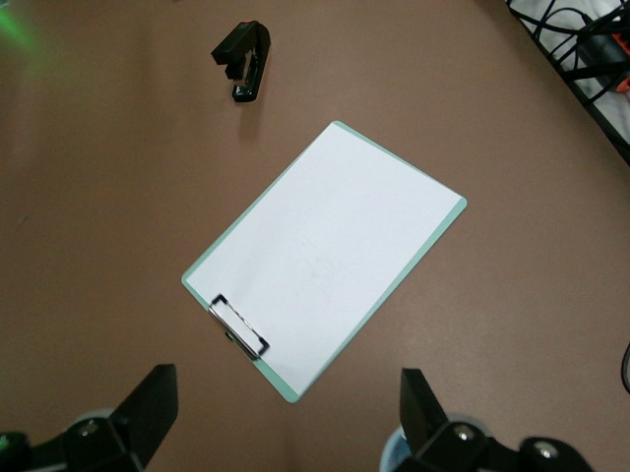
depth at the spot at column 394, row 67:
56 centimetres
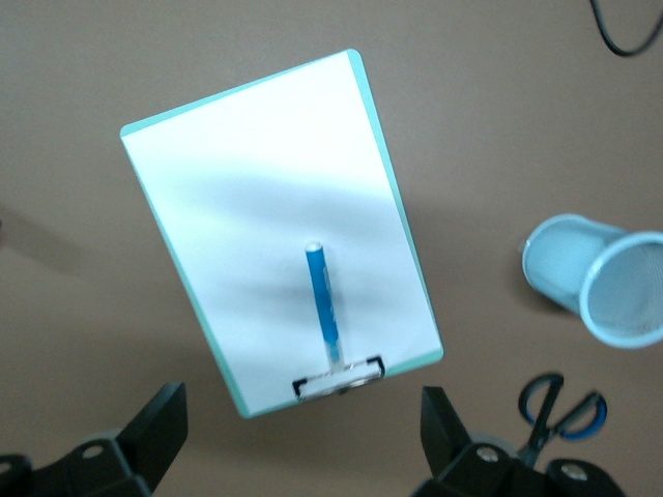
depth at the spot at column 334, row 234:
38 centimetres
